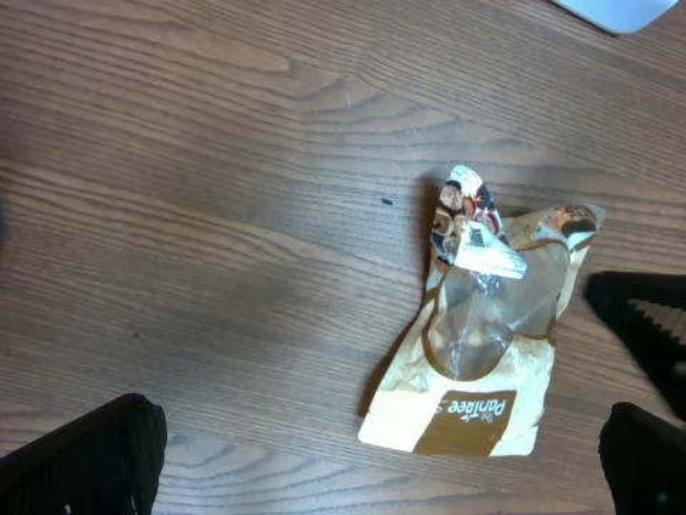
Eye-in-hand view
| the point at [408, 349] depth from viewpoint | 0.346 m. |
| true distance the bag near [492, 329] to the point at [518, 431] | 0.093 m. |
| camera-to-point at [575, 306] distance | 0.373 m. |
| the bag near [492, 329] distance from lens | 0.333 m. |
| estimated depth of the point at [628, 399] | 0.384 m. |
